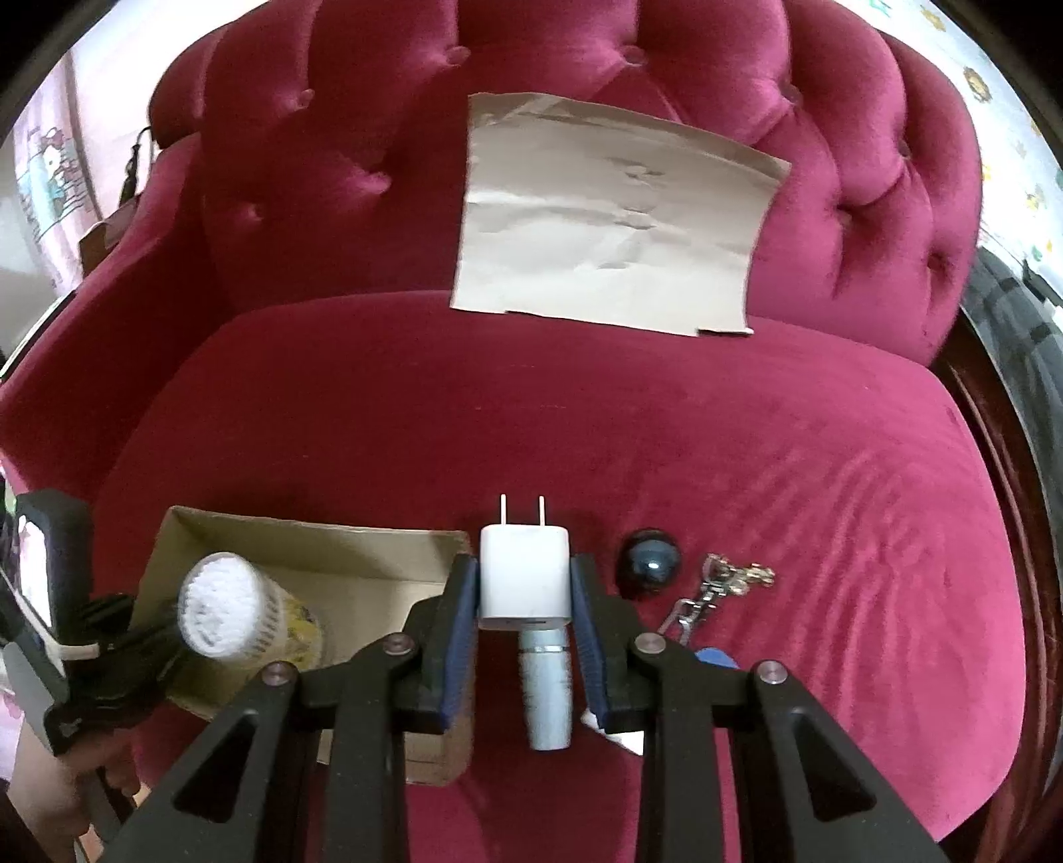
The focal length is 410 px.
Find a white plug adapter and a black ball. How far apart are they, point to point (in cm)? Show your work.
White plug adapter: at (522, 558), depth ≈ 11.5 cm
Black ball: at (648, 564), depth ≈ 20.6 cm
Difference across the image ≈ 7.1 cm
Depth difference = 20.6 − 11.5 = 9.1 cm
Straight-line distance = √(difference across the image² + depth difference²) = √(7.1² + 9.1²) = 11.5 cm
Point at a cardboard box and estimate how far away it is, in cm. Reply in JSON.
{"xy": [359, 579], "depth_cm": 23.5}
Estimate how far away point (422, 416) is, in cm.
31.3
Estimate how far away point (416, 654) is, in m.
0.075
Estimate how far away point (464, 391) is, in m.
0.326
